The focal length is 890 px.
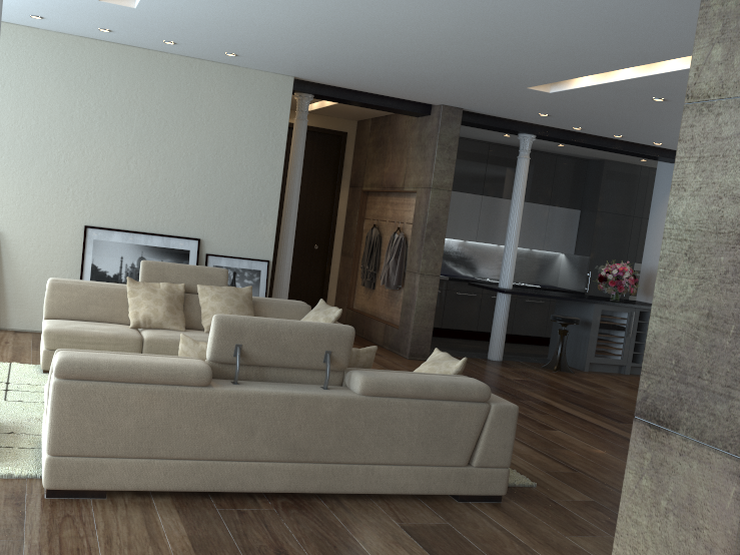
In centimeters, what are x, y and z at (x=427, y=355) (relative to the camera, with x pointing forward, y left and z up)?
(1059, -68, -93)

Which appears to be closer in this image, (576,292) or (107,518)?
(107,518)

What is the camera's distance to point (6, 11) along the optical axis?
814 cm

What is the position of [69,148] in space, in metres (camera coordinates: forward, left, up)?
(8.99, 3.02, 1.29)

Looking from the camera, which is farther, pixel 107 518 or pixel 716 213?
pixel 107 518

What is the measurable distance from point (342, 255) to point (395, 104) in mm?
3214

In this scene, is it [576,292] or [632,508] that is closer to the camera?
[632,508]

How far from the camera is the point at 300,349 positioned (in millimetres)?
4806

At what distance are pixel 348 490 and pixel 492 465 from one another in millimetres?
875

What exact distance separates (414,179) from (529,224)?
3664 millimetres

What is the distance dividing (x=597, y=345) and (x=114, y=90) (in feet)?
21.8

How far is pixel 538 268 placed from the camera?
1452 cm

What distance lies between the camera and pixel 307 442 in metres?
4.68

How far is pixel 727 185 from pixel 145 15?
603 cm

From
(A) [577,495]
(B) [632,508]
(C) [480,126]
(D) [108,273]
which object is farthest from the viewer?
(C) [480,126]

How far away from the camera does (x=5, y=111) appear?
28.7 ft

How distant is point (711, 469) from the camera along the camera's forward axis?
2518 millimetres

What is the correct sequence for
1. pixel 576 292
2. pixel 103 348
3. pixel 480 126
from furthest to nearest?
pixel 576 292, pixel 480 126, pixel 103 348

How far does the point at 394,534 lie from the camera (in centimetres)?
438

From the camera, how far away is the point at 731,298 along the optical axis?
252 cm

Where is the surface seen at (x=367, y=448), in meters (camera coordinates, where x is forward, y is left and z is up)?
(4.81, 0.01, -0.93)

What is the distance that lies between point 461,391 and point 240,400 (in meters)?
1.25

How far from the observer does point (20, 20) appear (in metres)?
8.50
